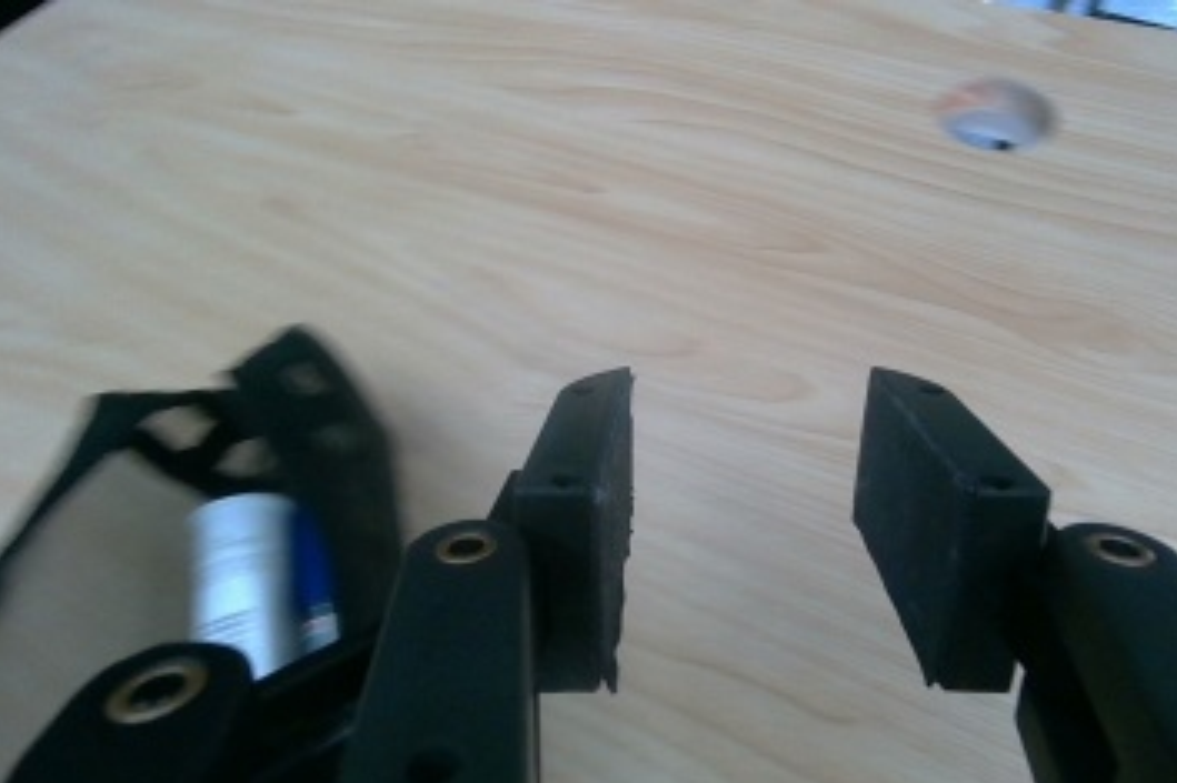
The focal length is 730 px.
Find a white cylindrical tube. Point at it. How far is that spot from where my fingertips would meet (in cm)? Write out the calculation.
Where the fingertips would meet: at (733, 441), depth ≈ 11.2 cm
White cylindrical tube: at (241, 608), depth ≈ 20.0 cm
Forward = object depth − fingertip depth = 20.0 − 11.2 = 8.8 cm
Right of the fingertips ≈ -12.9 cm
Down from the fingertips ≈ 5.1 cm
Total distance = √(forward² + right² + down²) = √(8.8² + (-12.9)² + 5.1²) = 16.4 cm
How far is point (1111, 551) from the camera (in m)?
0.07
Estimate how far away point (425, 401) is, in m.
0.26
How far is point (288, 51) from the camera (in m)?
0.39
